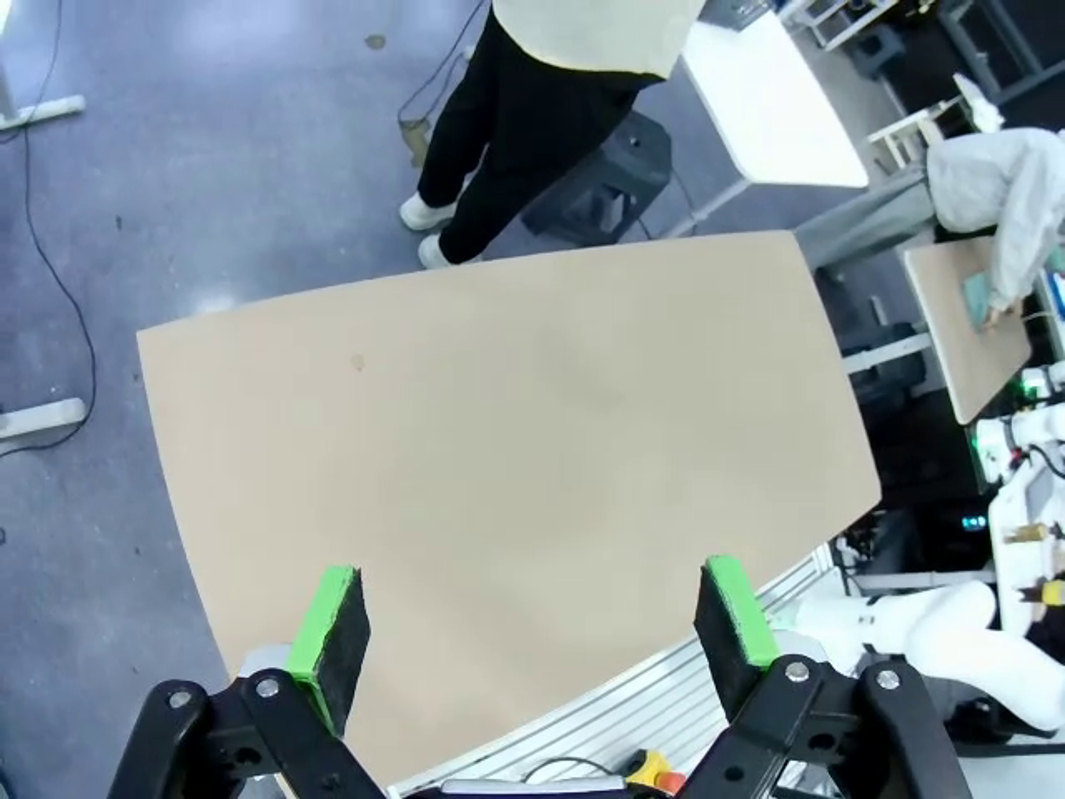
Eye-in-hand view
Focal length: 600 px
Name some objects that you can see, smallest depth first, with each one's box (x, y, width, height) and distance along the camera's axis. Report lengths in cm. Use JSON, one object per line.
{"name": "white table", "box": [0, 398, 87, 56], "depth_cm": 111.7}
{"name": "white table", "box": [666, 13, 203, 225], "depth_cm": 127.0}
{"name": "white table", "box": [988, 454, 77, 182], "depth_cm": 176.7}
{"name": "black plastic stool", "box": [523, 112, 149, 134], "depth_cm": 182.6}
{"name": "white table", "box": [867, 73, 136, 98], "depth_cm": 320.8}
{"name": "black plastic stool", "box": [849, 23, 58, 57], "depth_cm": 344.9}

